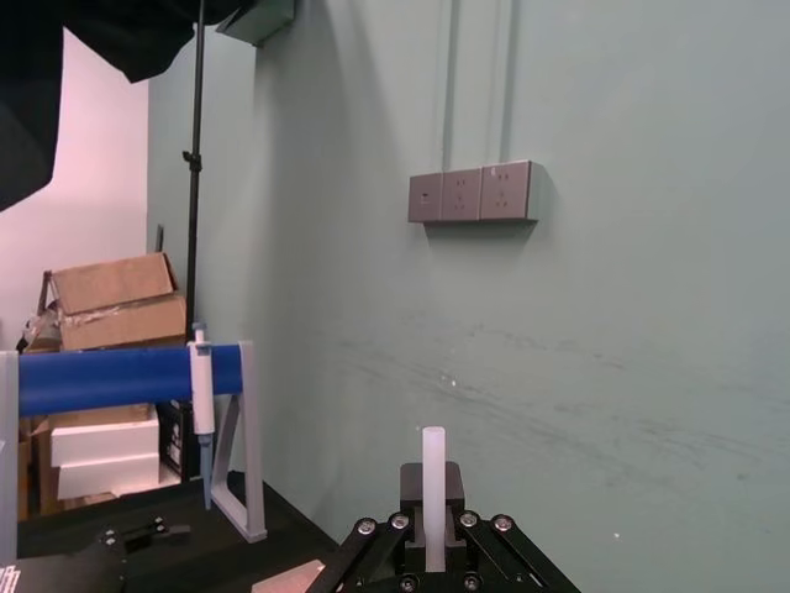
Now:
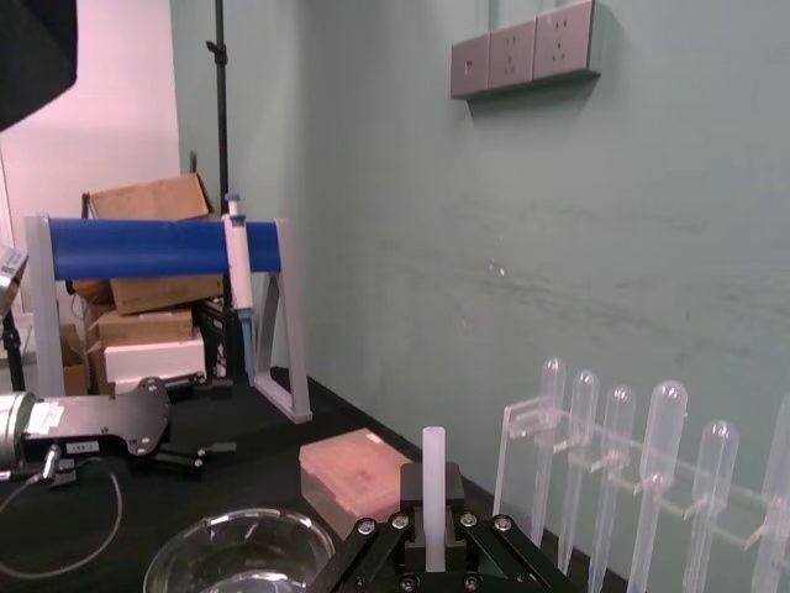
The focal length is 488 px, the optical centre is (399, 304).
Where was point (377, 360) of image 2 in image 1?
[334, 454]
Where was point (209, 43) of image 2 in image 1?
[185, 153]
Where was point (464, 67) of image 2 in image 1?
[421, 197]
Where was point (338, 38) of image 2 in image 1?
[308, 148]
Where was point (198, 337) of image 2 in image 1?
[153, 417]
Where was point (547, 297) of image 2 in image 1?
[494, 412]
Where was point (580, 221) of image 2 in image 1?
[522, 347]
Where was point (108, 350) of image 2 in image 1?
[55, 432]
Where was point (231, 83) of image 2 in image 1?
[203, 169]
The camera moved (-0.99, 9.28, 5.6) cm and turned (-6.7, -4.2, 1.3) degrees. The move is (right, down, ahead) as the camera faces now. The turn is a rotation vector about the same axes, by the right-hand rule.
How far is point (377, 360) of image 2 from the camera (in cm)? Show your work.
In image 1: (334, 454)
Lens distortion: small
Corrected for the turn = (334, 454) rotated by (6.7, 4.2, -1.3) degrees = (374, 394)
Disparity in y = 394 - 360 = 34 px
Pixels from centre = 394 - 304 = 90 px
Depth = (focal length * move down - pixels from centre * move ahead) / disparity = (488 * 9.28 - 90 * 5.6) / 34 = (4528.64 - 504) / 34 = 4024.64 / 34 = 118.4 cm
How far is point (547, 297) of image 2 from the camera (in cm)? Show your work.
In image 1: (494, 412)
Lens distortion: small
Corrected for the turn = (494, 412) rotated by (6.7, 4.2, -1.3) degrees = (531, 352)
Disparity in y = 352 - 297 = 55 px
Pixels from centre = 352 - 304 = 48 px
Depth = (focal length * move down - pixels from centre * move ahead) / disparity = (488 * 9.28 - 48 * 5.6) / 55 = (4528.64 - 268.8) / 55 = 4259.84 / 55 = 77.5 cm
